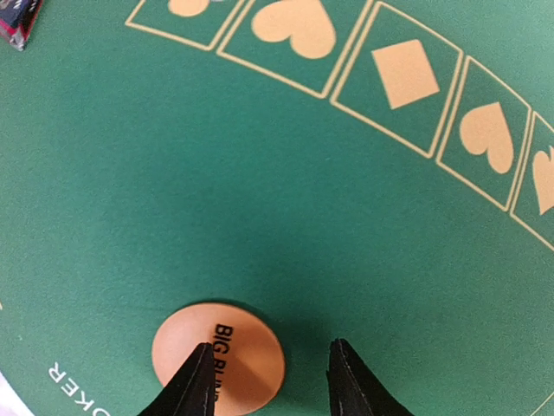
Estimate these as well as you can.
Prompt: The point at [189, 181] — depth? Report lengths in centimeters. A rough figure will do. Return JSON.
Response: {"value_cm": 10}

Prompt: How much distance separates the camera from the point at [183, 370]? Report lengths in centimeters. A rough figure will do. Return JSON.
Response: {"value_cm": 7}

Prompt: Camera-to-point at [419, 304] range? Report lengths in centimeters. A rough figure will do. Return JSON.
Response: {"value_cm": 10}

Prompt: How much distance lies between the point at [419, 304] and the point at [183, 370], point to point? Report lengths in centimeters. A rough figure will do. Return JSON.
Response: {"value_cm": 9}

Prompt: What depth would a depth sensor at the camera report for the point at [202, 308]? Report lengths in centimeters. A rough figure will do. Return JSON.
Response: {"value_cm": 10}

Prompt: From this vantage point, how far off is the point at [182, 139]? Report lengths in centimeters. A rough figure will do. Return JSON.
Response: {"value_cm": 10}

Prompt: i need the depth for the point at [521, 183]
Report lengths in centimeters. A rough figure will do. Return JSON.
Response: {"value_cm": 10}

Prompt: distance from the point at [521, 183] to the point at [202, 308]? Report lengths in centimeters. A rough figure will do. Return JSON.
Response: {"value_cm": 14}

